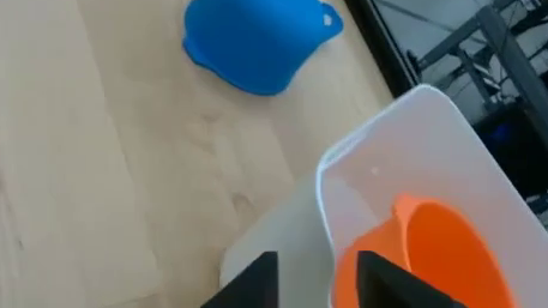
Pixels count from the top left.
pointing line of jaws within 4 cm of the blue cup seen at (259,24) No
Tell the distance of the fingers tips to the orange cup seen at (427,239). 11.1 cm
Would a 20 cm advance of the TCP along its approach vector fall short of the blue cup seen at (259,24)? No
